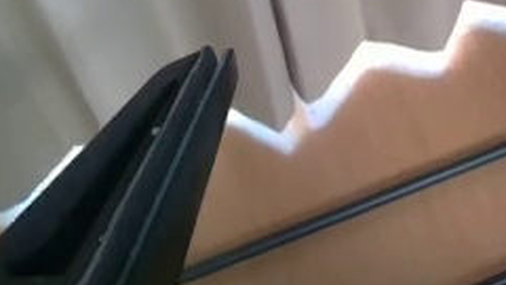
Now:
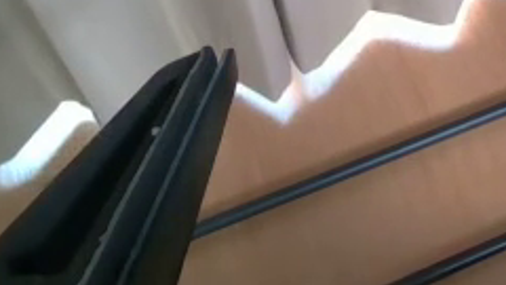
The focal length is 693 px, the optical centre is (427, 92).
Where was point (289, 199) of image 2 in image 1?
[294, 238]
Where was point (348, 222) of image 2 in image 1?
[352, 260]
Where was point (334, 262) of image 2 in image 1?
out of view
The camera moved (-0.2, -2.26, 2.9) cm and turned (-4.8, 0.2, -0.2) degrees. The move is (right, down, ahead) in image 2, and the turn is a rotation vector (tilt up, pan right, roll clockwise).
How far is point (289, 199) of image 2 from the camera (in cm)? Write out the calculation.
Match in image 1: (294, 238)
Lens distortion: small
Without the rotation = (294, 238) rotated by (4.8, -0.2, 0.2) degrees = (293, 178)
Shift in y = 178 - 199 = -21 px
Pixels from centre = 178 - 92 = 86 px
Depth = (focal length · move down - pixels from centre · move ahead) / shift = (693 · (-2.26) - 86 · 2.9) / (-21) = (-1566.18 - 249.4) / (-21) = -1815.58 / (-21) = 86.5 cm
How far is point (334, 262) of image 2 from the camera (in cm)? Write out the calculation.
Match in image 1: out of view, so can't triangulate
Depth ≈ 85.0 cm
